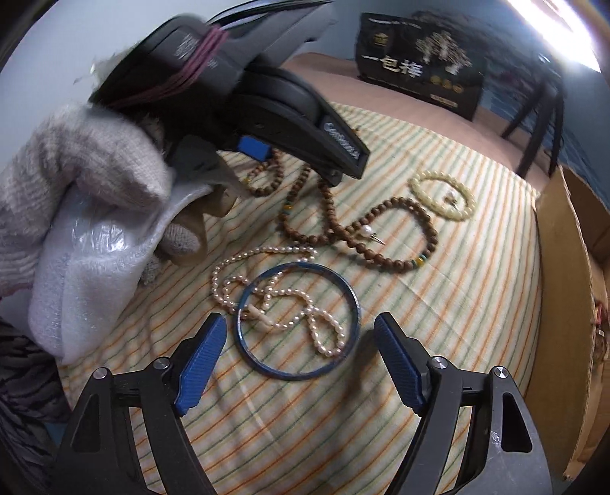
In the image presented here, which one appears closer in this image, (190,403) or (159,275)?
(190,403)

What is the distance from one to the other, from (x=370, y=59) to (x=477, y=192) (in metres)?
0.320

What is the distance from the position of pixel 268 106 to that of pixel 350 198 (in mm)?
115

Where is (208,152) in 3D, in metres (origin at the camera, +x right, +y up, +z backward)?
(-0.042, 0.046, -0.094)

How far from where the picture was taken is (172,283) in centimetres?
14.9

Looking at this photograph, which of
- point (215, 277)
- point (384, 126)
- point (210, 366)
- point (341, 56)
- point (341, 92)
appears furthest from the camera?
point (341, 56)

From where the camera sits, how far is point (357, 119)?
241 millimetres

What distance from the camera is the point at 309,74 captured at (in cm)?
37.2

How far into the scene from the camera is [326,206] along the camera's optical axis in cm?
16.9

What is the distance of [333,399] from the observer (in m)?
0.102

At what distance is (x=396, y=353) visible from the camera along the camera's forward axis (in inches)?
3.32

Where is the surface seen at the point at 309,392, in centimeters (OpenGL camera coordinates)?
(0.4, -7.1, -10.5)

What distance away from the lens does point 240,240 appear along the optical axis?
0.161 metres

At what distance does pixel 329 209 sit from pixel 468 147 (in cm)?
21.9

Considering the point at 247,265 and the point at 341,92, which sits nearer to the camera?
the point at 247,265

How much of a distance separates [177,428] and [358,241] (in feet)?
0.454

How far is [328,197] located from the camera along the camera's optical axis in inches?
6.81
